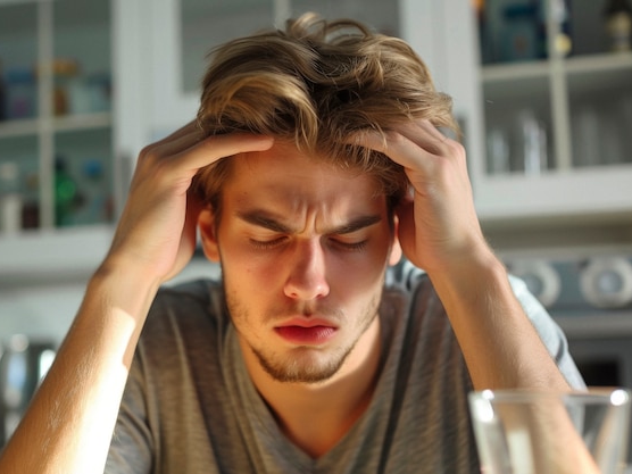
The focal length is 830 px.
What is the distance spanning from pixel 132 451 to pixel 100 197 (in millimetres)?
1426

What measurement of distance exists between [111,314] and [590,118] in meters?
1.57

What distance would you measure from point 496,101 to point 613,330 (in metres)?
0.67

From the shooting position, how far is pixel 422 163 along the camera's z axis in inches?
40.1

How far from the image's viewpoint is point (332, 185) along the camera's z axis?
1.04 m

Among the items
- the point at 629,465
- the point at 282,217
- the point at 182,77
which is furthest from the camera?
the point at 182,77

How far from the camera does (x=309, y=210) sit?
3.30 ft

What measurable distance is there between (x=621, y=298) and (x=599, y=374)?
19 centimetres

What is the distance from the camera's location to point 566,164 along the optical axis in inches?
84.6

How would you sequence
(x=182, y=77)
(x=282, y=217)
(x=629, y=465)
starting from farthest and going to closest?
(x=182, y=77), (x=629, y=465), (x=282, y=217)

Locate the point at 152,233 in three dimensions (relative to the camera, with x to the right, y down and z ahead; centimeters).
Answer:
(-22, 0, 110)

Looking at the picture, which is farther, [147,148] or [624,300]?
[624,300]

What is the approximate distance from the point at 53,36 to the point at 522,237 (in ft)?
5.01

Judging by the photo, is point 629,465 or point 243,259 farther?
point 629,465

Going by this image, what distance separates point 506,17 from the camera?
2277 mm

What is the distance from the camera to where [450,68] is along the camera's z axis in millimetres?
2179

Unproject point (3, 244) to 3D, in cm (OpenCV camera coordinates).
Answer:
(-90, 2, 240)

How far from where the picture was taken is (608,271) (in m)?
2.04

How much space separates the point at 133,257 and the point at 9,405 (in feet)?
4.63

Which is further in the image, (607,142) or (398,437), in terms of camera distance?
(607,142)

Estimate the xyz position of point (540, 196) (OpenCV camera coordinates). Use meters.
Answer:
(0.57, -0.10, 2.13)

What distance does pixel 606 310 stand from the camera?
80.1 inches

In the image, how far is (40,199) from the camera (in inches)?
97.1
